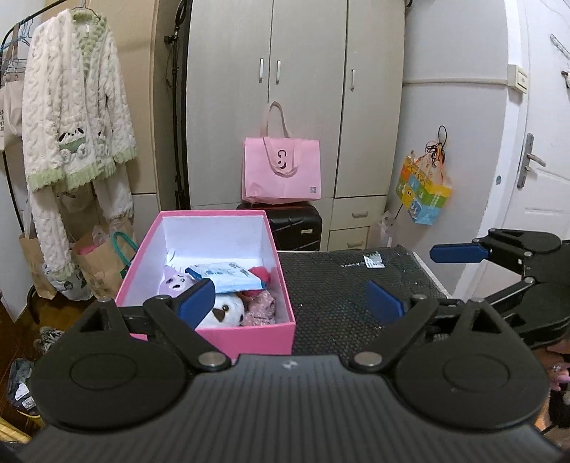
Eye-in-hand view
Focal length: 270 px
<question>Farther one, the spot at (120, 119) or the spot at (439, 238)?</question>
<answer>The spot at (439, 238).</answer>
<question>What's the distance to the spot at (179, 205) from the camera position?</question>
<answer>Approx. 1.266 m.</answer>
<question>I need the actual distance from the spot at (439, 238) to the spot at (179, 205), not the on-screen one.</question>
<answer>Approx. 1.238 m.</answer>
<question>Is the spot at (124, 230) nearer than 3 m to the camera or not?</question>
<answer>Yes.</answer>
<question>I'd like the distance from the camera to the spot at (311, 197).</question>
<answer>Approx. 1.087 m.</answer>
